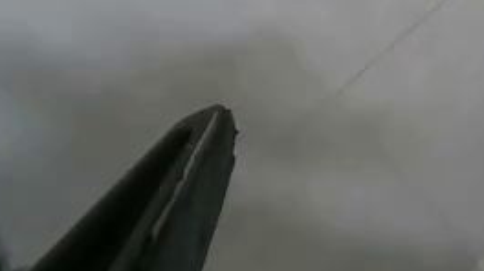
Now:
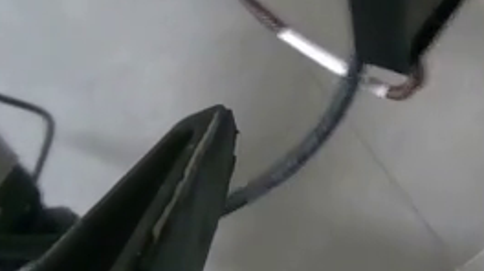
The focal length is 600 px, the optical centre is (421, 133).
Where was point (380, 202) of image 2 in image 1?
[394, 200]
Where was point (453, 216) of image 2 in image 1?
[472, 207]
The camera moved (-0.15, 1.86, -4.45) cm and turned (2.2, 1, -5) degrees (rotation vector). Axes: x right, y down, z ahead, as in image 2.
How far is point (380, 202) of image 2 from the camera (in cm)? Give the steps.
Same point in image 1: (394, 200)
Lens distortion: small
Without the rotation = (394, 200) rotated by (-2.2, -1, 5) degrees = (377, 220)
Disparity in y = 220 − 202 = 18 px
Pixels from centre = 220 − 133 = 87 px
Depth = (focal length × move down − pixels from centre × move ahead) / disparity = (600 × 1.86 − 87 × (-4.45)) / 18 = (1116 − (-387.15)) / 18 = 1503.15 / 18 = 83.5 cm
